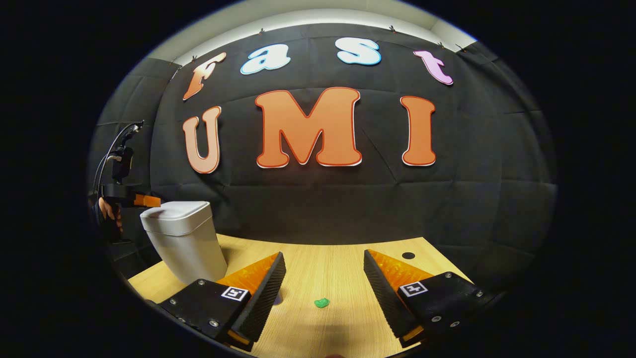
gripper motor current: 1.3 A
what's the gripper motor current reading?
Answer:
1.3 A
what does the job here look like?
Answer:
probably tidying rubbish off the table
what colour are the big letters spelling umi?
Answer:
they're orange.
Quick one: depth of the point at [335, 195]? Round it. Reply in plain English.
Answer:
I'd estimate 58 centimeters.
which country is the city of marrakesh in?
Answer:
morocco
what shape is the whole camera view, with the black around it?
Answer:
roughly circular
